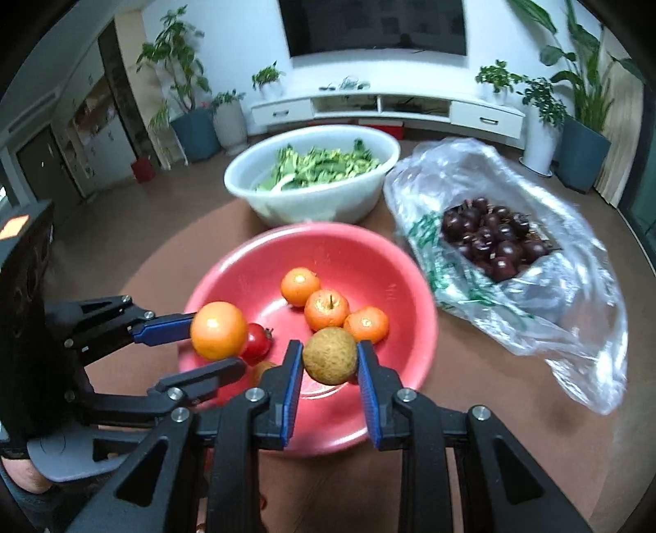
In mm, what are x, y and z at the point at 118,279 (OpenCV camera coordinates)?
(-1318, -40, 1162)

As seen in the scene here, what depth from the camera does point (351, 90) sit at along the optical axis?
57.28 inches

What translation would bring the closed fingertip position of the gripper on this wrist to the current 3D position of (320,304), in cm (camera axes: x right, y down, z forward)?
(-0.9, -2.1, 7.0)

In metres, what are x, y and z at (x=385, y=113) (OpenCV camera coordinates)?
(0.415, -1.278, 1.524)

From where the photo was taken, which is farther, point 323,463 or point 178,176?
point 178,176

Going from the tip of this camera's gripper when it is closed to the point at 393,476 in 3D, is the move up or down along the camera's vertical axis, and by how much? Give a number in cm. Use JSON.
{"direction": "down", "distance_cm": 9.9}

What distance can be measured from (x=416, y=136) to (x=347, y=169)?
179.7 cm

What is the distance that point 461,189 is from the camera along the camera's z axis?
21.7cm

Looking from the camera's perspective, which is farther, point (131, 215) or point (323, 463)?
point (131, 215)

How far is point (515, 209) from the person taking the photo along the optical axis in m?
0.223

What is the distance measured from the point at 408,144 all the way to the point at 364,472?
75.64 inches

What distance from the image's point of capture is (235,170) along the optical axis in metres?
0.297

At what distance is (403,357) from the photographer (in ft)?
0.496

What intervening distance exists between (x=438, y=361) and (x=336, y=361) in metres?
0.122

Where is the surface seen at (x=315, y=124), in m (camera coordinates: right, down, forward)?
(-0.119, -1.344, 1.790)

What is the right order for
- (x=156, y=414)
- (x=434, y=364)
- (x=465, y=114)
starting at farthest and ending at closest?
1. (x=465, y=114)
2. (x=434, y=364)
3. (x=156, y=414)

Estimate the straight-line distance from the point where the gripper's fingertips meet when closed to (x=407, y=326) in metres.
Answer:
0.066

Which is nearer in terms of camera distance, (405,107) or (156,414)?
(156,414)

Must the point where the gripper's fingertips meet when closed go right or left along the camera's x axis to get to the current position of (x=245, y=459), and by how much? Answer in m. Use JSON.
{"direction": "left", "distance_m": 0.022}

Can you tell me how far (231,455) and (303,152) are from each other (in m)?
0.416

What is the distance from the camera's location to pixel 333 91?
149.1 cm

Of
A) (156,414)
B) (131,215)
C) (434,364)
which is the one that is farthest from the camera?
(131,215)

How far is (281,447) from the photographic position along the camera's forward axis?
2.51 inches

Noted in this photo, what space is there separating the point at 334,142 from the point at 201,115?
85.52 inches

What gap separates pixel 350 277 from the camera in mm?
227

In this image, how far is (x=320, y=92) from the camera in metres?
1.512

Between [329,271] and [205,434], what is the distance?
0.615 ft
